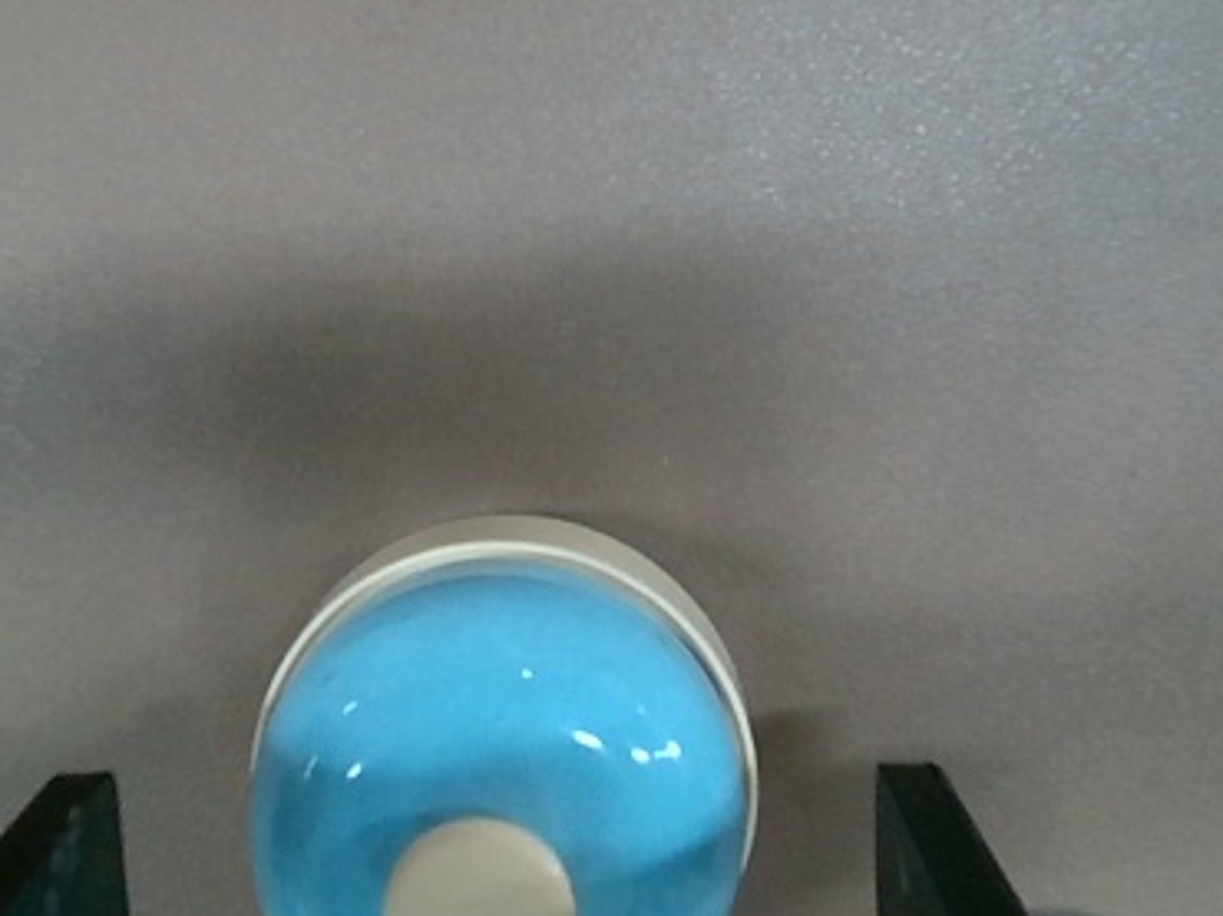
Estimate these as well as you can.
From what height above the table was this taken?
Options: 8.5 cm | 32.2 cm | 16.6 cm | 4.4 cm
16.6 cm
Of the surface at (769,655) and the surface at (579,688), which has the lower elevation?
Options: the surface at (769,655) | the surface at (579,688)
the surface at (769,655)
